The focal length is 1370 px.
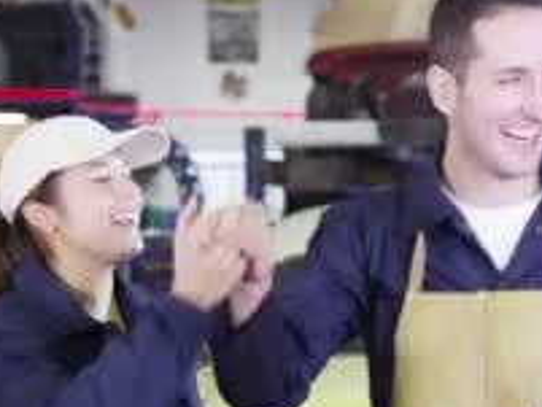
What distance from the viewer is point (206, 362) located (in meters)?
4.92

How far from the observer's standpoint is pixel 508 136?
2.06m

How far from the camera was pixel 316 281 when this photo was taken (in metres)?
2.23

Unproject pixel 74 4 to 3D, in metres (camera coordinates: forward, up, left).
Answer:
(16.92, 2.37, 2.32)

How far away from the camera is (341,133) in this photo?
6936mm

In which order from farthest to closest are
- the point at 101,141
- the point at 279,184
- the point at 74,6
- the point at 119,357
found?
1. the point at 74,6
2. the point at 279,184
3. the point at 101,141
4. the point at 119,357

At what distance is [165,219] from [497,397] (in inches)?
382

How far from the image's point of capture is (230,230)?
2062mm

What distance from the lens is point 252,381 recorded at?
212 cm

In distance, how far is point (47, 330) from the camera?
2317 millimetres

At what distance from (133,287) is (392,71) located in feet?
16.2

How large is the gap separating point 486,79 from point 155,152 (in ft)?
2.78

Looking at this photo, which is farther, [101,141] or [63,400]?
[101,141]

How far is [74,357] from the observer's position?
2.37m

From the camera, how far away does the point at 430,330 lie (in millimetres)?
2120

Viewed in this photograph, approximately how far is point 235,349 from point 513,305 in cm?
43

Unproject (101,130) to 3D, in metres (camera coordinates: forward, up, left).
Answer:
(2.51, 0.13, 0.30)

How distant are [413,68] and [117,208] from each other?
5083 millimetres

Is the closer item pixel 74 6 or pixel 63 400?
pixel 63 400

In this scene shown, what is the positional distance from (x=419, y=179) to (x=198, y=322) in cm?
44

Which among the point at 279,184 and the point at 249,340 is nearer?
the point at 249,340

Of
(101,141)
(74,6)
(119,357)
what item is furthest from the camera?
(74,6)

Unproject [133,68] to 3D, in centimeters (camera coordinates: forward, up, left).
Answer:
(1741, 166, 168)
